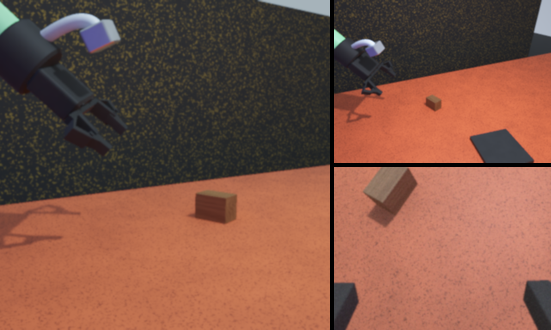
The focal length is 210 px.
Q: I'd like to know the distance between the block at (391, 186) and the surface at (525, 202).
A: 0.133 m
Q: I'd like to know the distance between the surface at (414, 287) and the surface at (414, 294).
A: 0.006 m
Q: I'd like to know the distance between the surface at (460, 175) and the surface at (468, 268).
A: 0.102 m
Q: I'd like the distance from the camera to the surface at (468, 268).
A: 0.198 m
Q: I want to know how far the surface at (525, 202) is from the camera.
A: 0.201 m
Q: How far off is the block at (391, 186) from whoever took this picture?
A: 0.197 m
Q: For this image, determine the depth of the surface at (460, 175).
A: 0.222 m
